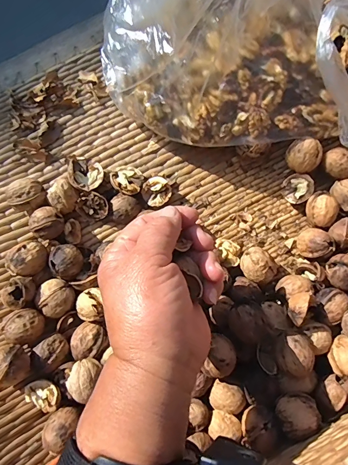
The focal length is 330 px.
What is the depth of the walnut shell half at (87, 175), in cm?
33.3
